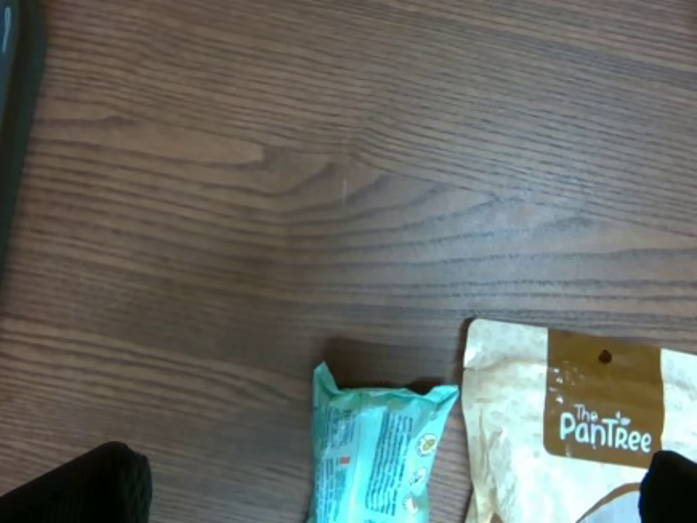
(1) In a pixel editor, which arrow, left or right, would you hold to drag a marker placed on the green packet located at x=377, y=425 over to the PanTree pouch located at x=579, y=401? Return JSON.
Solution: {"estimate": "right"}
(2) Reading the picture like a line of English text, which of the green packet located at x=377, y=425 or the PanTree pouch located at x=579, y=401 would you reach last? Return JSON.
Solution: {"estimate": "the PanTree pouch"}
